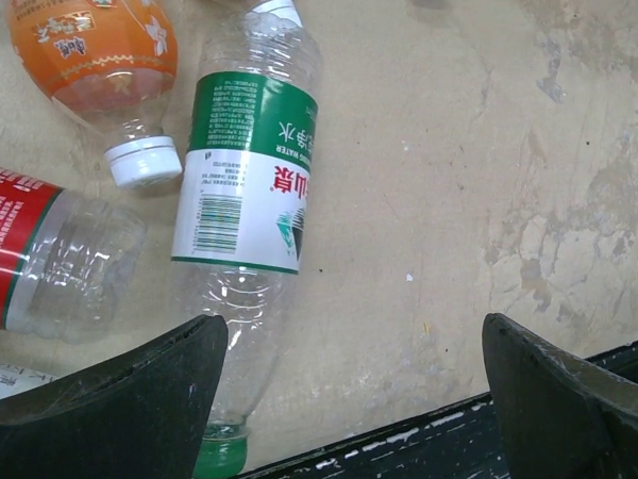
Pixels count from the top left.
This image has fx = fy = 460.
Taking the spot at pixel column 131, row 64 as the reference, the spot at pixel column 496, row 42 is farther away by 6 inches.
The additional distance from the camera to the spot at pixel column 315, row 285, beyond the spot at pixel column 51, row 237, is 4 inches.
The offset in depth of the spot at pixel column 373, row 373 relative to the spot at pixel column 516, row 365 is 8 inches.
Seen from the camera, the spot at pixel column 215, row 425 lies at a depth of 9 inches.
